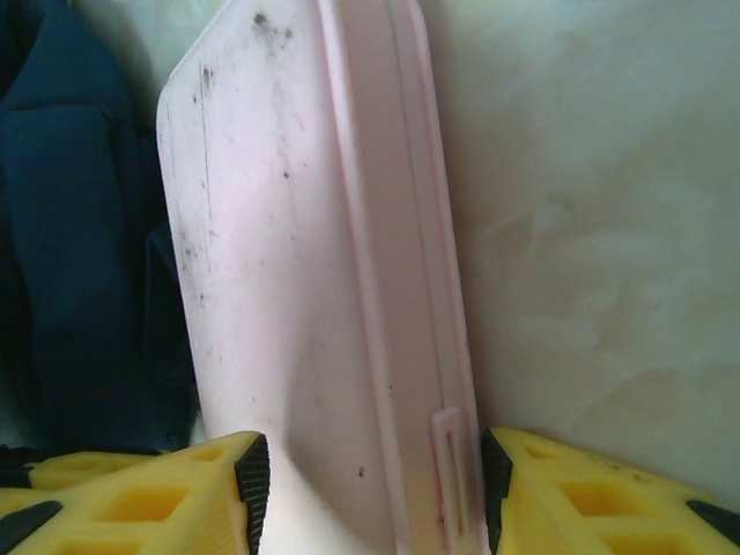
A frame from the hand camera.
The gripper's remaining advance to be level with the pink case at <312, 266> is 1.0 centimeters.
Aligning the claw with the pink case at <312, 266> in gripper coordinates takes 1.1 centimeters to the left and 3.8 centimeters up.
